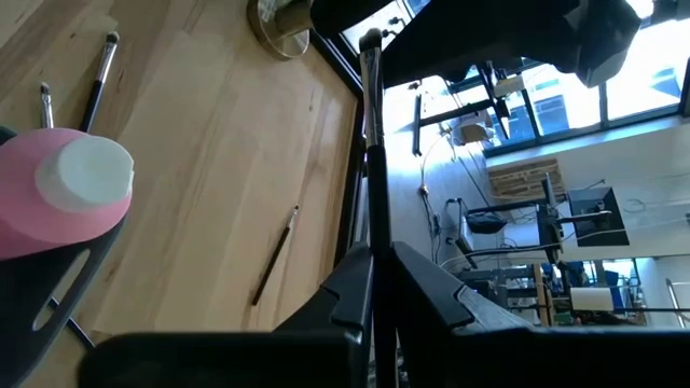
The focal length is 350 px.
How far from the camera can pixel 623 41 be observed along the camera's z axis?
135 mm

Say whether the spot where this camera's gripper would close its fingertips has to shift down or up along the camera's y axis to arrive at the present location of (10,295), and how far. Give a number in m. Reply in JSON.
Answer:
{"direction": "down", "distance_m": 0.040}

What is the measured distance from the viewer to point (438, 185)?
11.693ft

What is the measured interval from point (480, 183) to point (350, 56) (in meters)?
4.88

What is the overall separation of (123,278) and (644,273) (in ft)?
18.68

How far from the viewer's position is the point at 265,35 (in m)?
0.46

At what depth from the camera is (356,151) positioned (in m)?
0.61

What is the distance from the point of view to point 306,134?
1.695 feet

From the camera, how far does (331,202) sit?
0.54 metres

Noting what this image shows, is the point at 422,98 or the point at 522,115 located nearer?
the point at 422,98

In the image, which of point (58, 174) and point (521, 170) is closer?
point (58, 174)

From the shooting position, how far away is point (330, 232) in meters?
0.52

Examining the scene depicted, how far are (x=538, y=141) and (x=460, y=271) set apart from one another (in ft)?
9.60

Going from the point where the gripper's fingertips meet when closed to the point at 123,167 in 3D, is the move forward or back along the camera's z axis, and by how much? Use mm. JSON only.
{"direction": "forward", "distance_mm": 29}

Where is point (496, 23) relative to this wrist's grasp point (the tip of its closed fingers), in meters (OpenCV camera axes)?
(0.043, -0.082, 0.021)

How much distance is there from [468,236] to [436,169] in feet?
2.49

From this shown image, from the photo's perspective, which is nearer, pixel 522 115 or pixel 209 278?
pixel 209 278

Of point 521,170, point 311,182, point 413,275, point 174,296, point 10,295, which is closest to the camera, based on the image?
point 413,275

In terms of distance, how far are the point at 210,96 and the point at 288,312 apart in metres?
0.27

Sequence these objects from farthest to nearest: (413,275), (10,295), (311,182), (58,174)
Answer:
(311,182) → (10,295) → (58,174) → (413,275)

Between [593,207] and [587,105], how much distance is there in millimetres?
2245

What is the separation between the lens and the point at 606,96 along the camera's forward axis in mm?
4384

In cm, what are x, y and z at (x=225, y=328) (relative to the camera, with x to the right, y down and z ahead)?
(-12.7, 13.5, 34.9)

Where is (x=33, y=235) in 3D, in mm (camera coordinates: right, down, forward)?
(-123, 16, 134)

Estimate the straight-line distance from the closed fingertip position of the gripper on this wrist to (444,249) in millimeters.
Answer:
3457

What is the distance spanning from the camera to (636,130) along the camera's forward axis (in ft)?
14.75

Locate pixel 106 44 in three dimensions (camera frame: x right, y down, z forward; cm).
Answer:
(-21.2, -12.9, 29.8)
